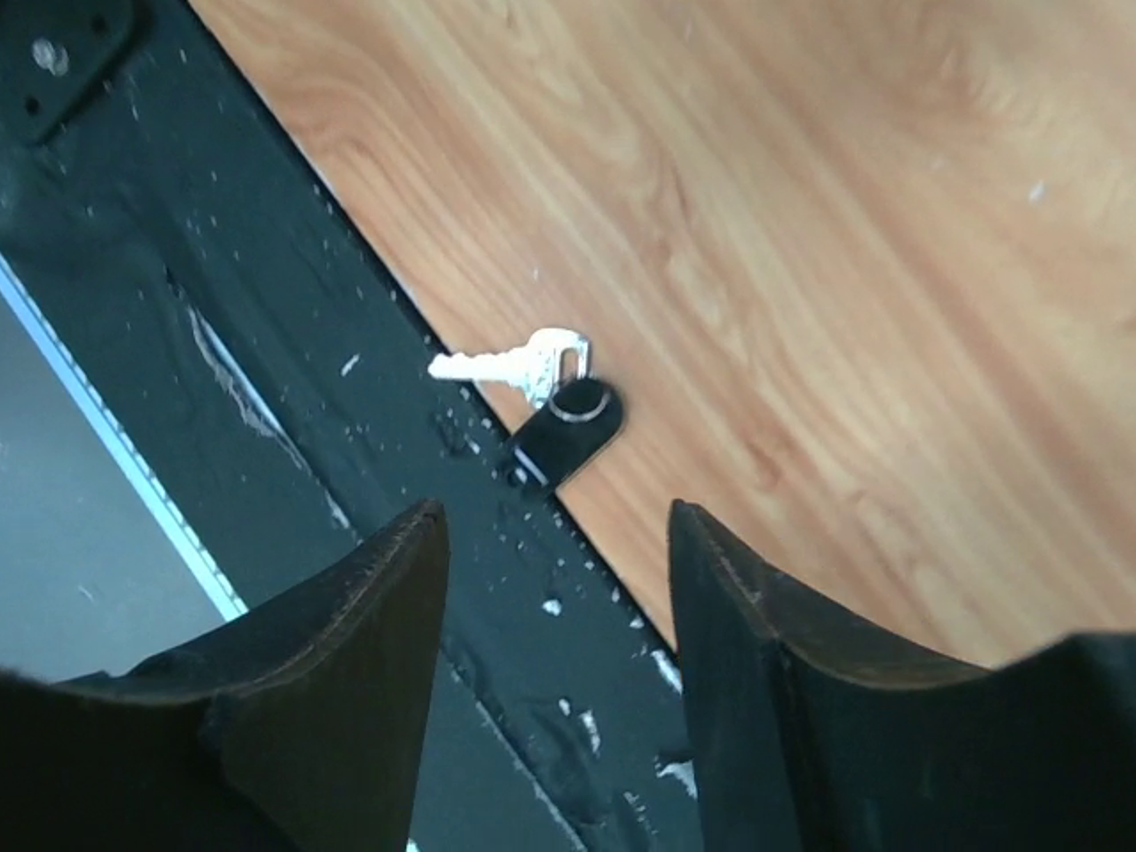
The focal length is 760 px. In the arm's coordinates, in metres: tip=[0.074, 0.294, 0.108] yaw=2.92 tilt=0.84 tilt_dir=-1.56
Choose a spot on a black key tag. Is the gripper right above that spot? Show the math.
Black key tag: at (563, 435)
Spot straight below the gripper: (618, 458)
Offset right in the image ≈ -0.017 m
Offset up in the image ≈ 0.007 m
Image right, in the arm's axes = (cos(yaw), sin(yaw)) = (cos(2.92), sin(2.92)) = (-0.976, 0.220)
Image up, in the arm's axes = (-sin(yaw), cos(yaw)) = (-0.220, -0.976)
Move = offset right · image right + offset up · image up = -0.017 · (-0.976, 0.220) + 0.007 · (-0.220, -0.976) = (0.015, -0.011) m
New position = tip + move = (0.074, 0.294) + (0.015, -0.011) = (0.089, 0.283) m
Length of the move = √(0.015² + (-0.011)²) = 0.019 m
Lined up (within 0.02 m)? 0.019 < 0.02, so yes
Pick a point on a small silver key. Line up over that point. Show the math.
Small silver key: at (526, 368)
Spot straight below the gripper: (618, 458)
Offset right in the image ≈ -0.029 m
Offset up in the image ≈ 0.029 m
Image right, in the arm's axes = (cos(yaw), sin(yaw)) = (cos(2.92), sin(2.92)) = (-0.976, 0.220)
Image up, in the arm's axes = (-sin(yaw), cos(yaw)) = (-0.220, -0.976)
Move = offset right · image right + offset up · image up = -0.029 · (-0.976, 0.220) + 0.029 · (-0.220, -0.976) = (0.022, -0.035) m
New position = tip + move = (0.074, 0.294) + (0.022, -0.035) = (0.096, 0.259) m
Length of the move = √(0.022² + (-0.035)²) = 0.041 m
Lined up before the move (within 0.02 m)? 0.041 ≥ 0.02, so no
